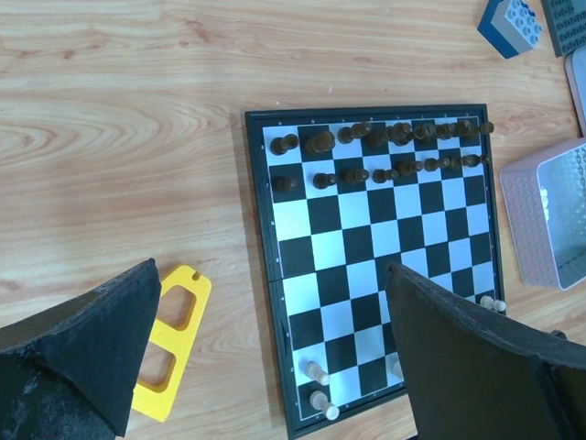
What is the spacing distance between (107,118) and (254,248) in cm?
17.4

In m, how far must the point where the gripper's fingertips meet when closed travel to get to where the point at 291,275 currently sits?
0.23

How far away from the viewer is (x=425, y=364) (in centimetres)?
11.3

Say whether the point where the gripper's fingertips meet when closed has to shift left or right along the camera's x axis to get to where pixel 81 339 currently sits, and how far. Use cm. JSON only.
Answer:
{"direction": "left", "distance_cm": 4.0}

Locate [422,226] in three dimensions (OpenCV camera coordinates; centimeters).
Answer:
(14.5, 0.8, 45.2)

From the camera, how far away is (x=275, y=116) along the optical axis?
372mm

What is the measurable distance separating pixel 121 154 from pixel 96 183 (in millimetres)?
32

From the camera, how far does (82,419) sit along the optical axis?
0.09 metres

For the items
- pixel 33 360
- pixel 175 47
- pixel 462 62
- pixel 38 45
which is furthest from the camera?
pixel 462 62

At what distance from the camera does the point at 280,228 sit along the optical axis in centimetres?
37.5

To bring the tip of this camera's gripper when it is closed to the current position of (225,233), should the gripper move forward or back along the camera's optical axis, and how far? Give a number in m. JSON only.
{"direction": "forward", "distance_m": 0.224}

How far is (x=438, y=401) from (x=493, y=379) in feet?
0.10

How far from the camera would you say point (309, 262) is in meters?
0.39

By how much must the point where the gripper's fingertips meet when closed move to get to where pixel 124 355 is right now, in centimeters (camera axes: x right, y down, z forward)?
(-4.1, 2.0, -3.8)

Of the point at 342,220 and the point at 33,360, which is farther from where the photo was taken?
the point at 342,220

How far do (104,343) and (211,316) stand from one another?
0.907 ft

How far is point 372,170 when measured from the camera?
42.1cm

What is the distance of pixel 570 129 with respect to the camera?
60.7cm

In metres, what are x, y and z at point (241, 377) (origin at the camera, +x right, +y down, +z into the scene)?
(-0.051, 0.153, 0.380)

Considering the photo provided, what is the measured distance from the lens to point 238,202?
0.38 meters

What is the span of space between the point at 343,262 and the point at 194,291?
0.15 meters

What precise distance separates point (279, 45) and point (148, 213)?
210 millimetres

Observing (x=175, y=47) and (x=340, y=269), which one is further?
(x=340, y=269)

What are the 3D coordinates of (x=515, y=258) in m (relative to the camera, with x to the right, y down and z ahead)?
(0.306, 0.054, 0.555)

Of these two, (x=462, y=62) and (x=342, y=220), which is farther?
(x=462, y=62)

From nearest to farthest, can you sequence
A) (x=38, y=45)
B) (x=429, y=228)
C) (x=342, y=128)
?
1. (x=38, y=45)
2. (x=342, y=128)
3. (x=429, y=228)

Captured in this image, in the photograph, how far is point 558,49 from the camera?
585 millimetres
